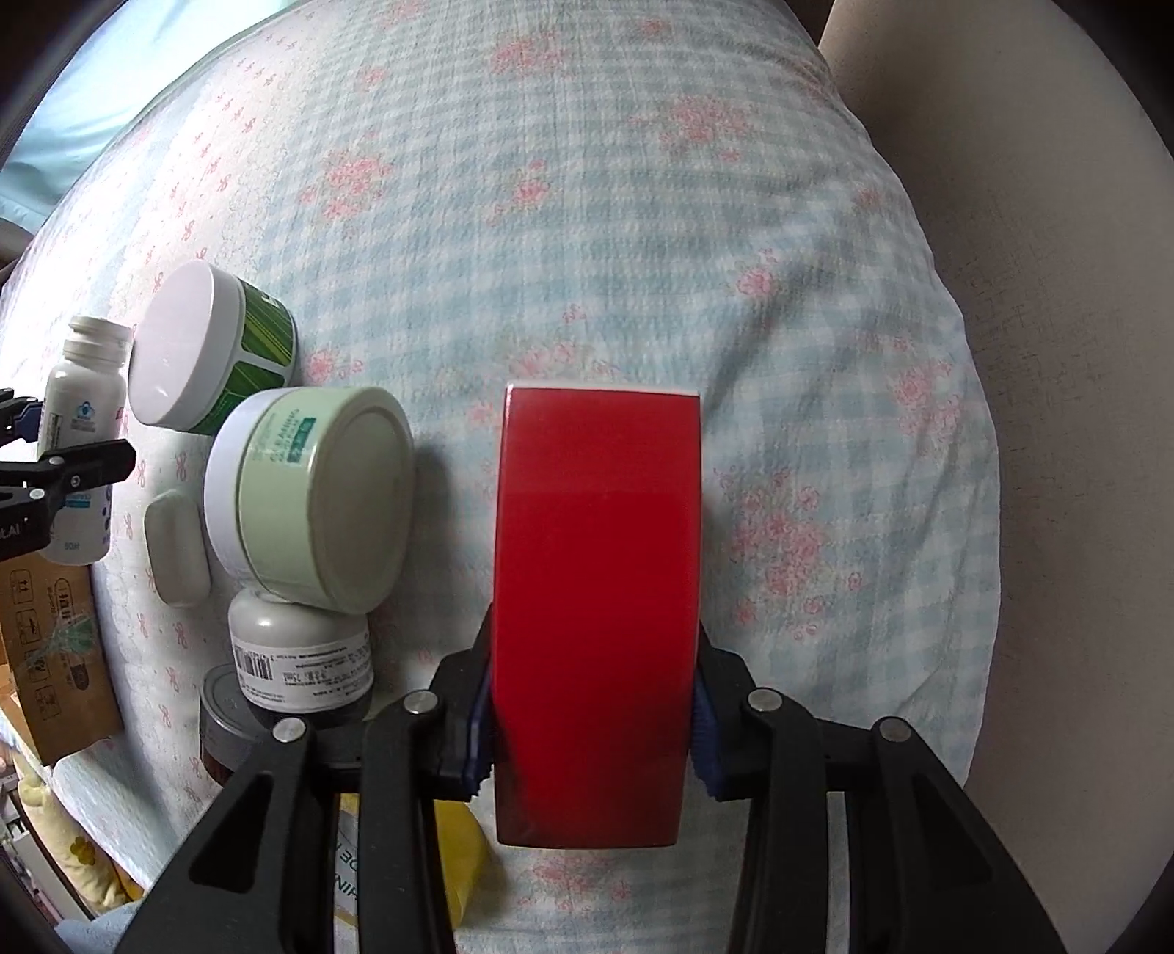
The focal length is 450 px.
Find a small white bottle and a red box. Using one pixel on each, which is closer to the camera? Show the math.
Small white bottle: pixel (301, 660), depth ≈ 11.8 cm
Red box: pixel (598, 587), depth ≈ 8.6 cm
Compare the depths: 8.6 < 11.8
Closer to the camera: red box
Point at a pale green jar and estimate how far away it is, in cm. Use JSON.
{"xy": [323, 492], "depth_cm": 10.0}
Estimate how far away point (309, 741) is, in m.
0.061
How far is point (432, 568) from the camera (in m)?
0.155
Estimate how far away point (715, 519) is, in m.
0.145
